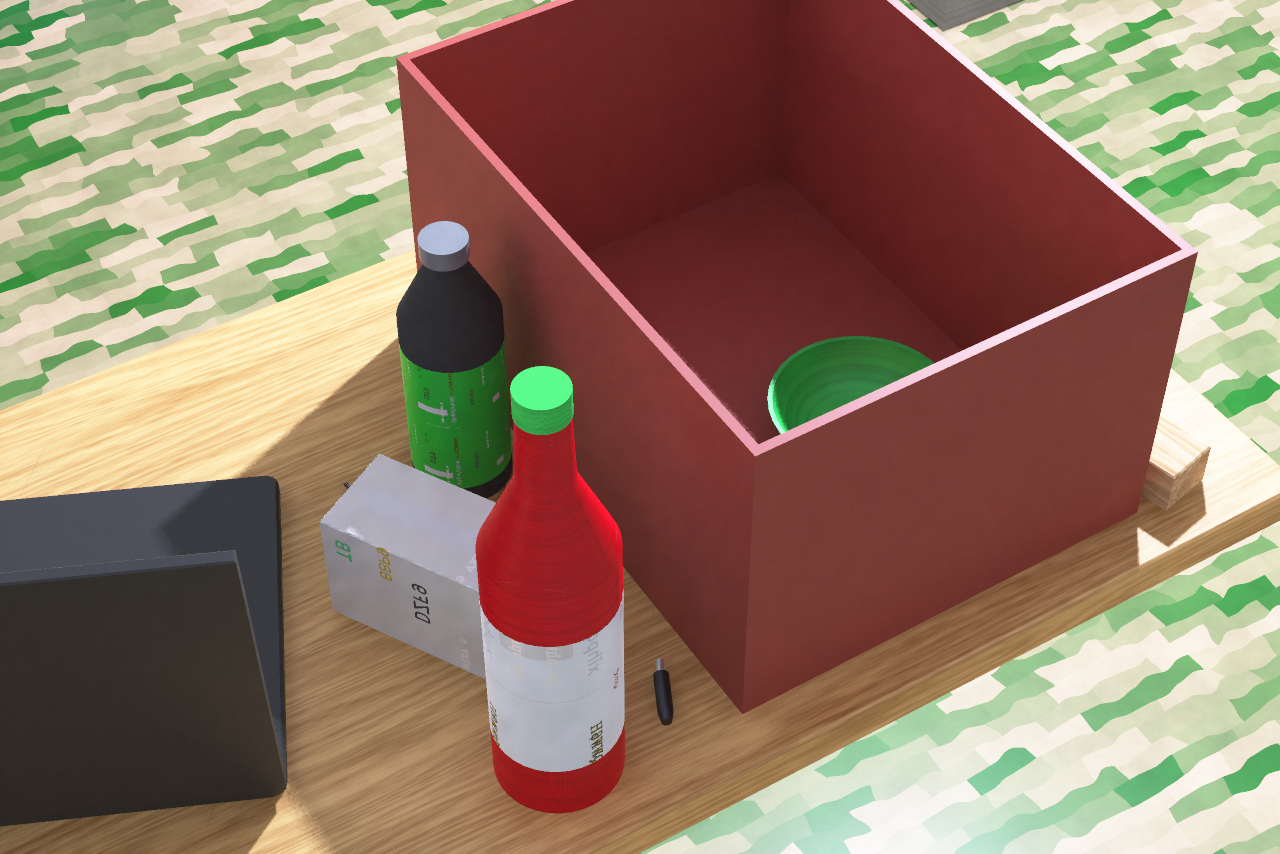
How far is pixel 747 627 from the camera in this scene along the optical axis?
126.5cm

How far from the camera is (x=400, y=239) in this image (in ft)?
9.001

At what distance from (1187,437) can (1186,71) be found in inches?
65.06

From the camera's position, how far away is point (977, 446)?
1276 millimetres

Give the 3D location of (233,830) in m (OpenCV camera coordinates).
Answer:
(-0.228, 0.226, 1.267)

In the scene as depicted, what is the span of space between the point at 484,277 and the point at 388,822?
1.151 feet

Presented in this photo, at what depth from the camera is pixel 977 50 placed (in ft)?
9.859

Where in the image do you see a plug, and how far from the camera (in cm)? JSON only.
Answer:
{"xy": [663, 693], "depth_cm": 132.1}

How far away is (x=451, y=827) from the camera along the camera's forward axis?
1.268 meters

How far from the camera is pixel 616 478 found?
1.351 m

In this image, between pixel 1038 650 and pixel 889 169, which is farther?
pixel 1038 650

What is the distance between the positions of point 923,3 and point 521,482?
2.069m

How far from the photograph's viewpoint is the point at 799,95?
1.589 metres

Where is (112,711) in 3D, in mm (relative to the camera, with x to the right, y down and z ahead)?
(-278, 150, 1192)

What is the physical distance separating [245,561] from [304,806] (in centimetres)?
18.0

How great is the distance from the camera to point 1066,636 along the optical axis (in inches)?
91.08

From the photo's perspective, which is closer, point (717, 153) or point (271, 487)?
point (271, 487)
